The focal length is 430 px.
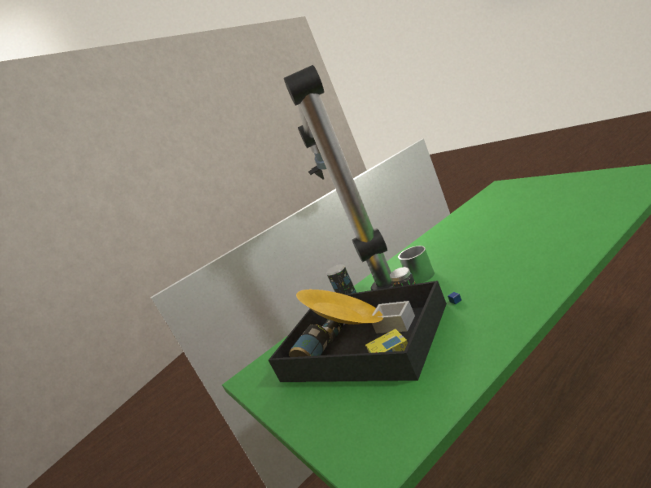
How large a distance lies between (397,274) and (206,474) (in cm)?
159.8

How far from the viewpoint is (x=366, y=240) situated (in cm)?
129.6

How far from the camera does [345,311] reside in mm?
1187

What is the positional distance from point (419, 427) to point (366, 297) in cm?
50.0

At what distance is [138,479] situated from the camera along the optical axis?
2.311 m

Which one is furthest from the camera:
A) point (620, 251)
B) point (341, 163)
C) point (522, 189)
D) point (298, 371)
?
point (620, 251)

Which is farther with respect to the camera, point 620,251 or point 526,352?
point 620,251

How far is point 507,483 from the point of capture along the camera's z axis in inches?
57.32

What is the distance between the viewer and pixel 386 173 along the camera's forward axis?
2027mm

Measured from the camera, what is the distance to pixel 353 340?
119.4 centimetres

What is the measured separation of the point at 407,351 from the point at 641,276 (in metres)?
1.849

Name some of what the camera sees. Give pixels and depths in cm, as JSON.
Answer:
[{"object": "plate", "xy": [338, 307], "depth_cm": 121.0}, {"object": "can", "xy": [311, 342], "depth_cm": 114.9}, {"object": "tray", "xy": [394, 320], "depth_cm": 112.9}]

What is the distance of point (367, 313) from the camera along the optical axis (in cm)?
119.2

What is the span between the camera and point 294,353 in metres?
1.141

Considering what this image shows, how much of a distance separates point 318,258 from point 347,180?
2.165ft

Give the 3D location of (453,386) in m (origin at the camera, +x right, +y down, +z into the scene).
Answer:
(0.262, 0.291, 0.877)

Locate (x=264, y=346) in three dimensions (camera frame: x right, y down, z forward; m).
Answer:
(-0.245, 0.410, 1.710)

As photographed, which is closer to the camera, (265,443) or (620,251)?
(265,443)
